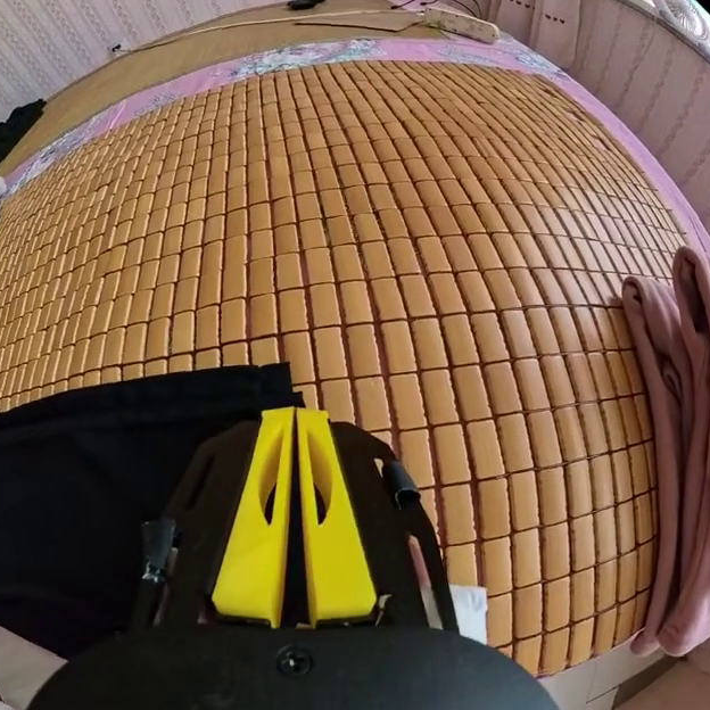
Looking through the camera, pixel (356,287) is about 30 centimeters away.
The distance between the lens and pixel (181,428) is 24 centimeters.
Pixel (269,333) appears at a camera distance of 28 centimeters.
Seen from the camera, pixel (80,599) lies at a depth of 16 centimeters.
